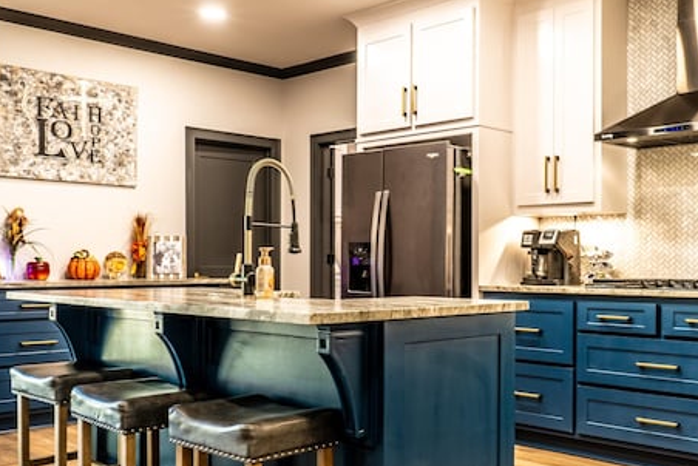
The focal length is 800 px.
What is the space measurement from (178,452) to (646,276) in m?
3.11

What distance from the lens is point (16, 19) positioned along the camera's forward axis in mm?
5550

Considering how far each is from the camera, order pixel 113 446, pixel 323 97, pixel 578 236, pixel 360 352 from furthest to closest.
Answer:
pixel 323 97, pixel 578 236, pixel 113 446, pixel 360 352

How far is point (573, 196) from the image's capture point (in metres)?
4.51

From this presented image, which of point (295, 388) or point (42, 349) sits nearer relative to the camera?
point (295, 388)

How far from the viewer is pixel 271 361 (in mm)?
2602

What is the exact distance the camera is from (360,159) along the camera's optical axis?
16.7 ft

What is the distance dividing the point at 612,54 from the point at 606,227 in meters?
1.01

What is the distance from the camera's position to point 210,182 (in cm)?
665

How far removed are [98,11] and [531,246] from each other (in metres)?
3.27

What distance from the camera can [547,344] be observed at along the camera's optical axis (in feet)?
13.9

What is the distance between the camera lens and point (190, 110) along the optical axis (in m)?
6.44

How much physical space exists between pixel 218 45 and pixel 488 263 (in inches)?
114

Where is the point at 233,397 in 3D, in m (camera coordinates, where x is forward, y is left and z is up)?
(2.66, 0.38, -0.55)

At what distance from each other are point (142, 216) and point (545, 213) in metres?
3.07

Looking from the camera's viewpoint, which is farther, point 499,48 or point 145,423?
point 499,48

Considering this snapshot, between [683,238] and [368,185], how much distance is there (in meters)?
1.91

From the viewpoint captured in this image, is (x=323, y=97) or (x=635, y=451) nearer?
(x=635, y=451)

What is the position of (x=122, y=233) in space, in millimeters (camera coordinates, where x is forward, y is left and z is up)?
(6042, 1669, -9)

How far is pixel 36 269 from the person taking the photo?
5.42 meters

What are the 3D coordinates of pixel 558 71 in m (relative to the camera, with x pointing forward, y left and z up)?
(4.61, -1.22, 0.94)

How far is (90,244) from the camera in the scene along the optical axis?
5855mm

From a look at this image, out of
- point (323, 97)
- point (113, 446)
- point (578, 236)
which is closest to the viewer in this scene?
point (113, 446)
